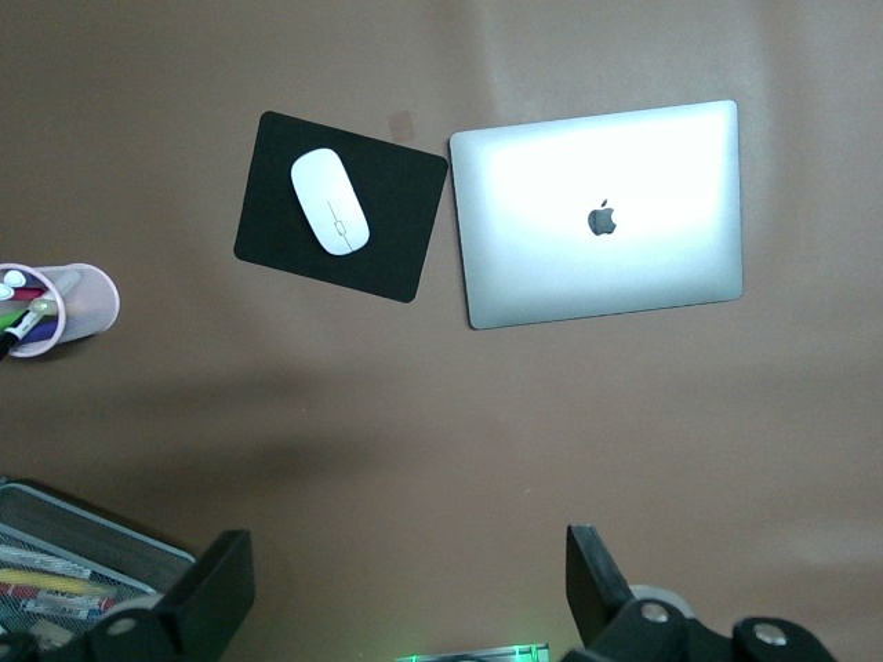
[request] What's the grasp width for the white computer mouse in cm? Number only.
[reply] 5.6
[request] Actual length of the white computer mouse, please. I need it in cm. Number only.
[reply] 11.1
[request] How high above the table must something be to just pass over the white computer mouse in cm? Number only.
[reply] 2.3
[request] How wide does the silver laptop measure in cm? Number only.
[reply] 20.8
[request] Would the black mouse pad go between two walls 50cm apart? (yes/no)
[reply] Yes.
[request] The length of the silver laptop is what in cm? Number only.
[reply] 30.1
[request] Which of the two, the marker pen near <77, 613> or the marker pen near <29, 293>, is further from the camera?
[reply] marker pen near <77, 613>
